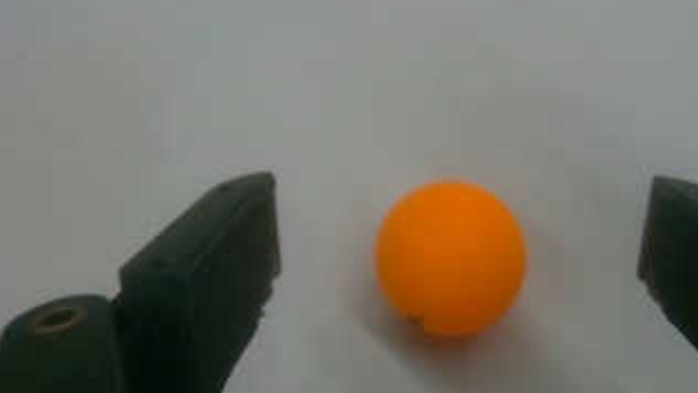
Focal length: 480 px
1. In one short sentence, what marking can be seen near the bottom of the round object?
There is a small, dark, irregular mark near its lower left edge.
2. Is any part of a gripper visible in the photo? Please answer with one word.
Yes
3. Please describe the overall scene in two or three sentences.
A bright orange ball rests on a plain, pale grey surface. Dark gripper fingers are visible on the left and right sides of the view, with the ball positioned between them.
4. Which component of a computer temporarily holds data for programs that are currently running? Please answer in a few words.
Random-access memory (RAM)
5. Can you estimate how wide the smooth orange ball at 451,257 actually is?
4.0cm.
